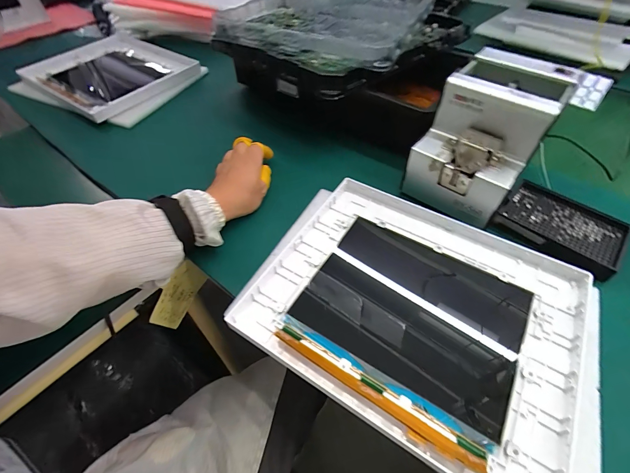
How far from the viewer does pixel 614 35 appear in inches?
25.31

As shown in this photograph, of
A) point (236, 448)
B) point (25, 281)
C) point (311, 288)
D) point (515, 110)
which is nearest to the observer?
point (25, 281)

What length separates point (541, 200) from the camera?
426mm

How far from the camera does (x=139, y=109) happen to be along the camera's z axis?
641mm

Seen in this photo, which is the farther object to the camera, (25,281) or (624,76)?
(624,76)

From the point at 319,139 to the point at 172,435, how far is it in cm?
53.0

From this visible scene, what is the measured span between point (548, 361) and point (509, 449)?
0.094 metres

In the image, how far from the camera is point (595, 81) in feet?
2.189

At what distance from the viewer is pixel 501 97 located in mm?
337

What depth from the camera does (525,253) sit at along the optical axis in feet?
1.170

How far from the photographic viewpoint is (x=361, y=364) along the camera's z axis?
29.6cm

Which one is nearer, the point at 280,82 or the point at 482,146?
the point at 482,146

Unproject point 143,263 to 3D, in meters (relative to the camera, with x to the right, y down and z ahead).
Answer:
(-0.173, 0.028, 0.312)

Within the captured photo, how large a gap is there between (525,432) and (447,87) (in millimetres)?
357

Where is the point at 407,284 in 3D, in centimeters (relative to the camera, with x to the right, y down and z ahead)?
(30.4, 15.6, 101.7)

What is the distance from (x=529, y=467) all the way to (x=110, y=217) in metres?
0.427

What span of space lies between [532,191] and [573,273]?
5.61 inches

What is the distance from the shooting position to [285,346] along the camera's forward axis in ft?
0.999

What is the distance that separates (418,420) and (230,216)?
1.005ft

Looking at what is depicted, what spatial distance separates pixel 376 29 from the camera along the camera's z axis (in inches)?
23.36

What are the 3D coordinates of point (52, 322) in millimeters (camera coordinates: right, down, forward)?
(-227, 74, 267)

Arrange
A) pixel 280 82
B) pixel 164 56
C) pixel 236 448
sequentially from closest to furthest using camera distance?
pixel 236 448 → pixel 280 82 → pixel 164 56

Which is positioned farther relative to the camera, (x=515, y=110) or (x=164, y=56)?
(x=164, y=56)
